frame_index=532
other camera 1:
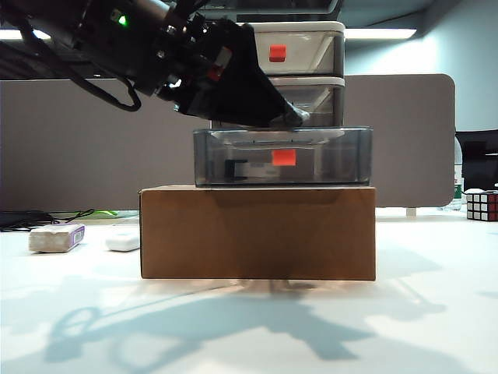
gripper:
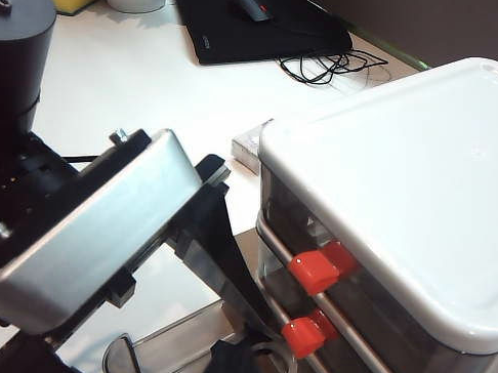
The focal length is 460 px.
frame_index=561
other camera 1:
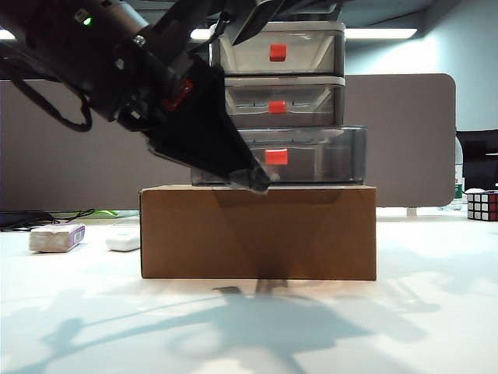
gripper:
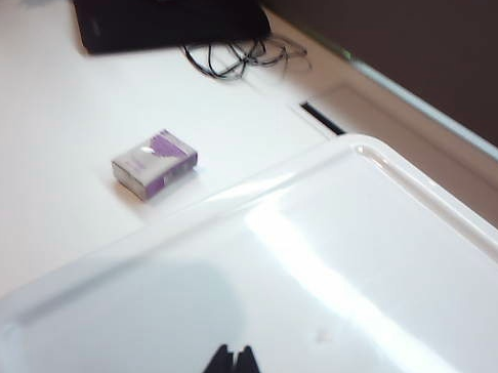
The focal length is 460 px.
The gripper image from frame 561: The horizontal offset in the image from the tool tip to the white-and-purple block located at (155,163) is 13.0 cm to the left.
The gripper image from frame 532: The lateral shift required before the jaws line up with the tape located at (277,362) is 0.4 cm to the right.
